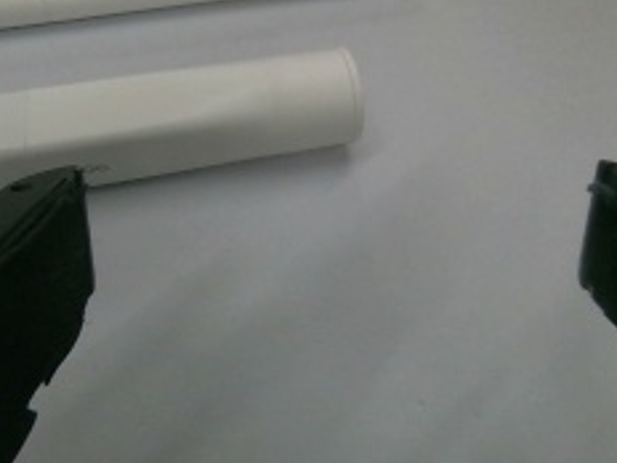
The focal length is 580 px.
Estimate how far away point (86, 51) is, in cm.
16.6
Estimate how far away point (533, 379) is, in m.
0.121
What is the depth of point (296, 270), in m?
0.131
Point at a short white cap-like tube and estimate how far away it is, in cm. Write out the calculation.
Pixel: (150, 123)
Edges: (159, 72), (173, 172)
Apparent size = √((173 − 159)² + (172 − 72)²) = 101 px
Physical size ≈ 2.3 cm
Depth = focal length × physical size ÷ apparent size = 580 × 2.3 ÷ 101 = 13.2 cm
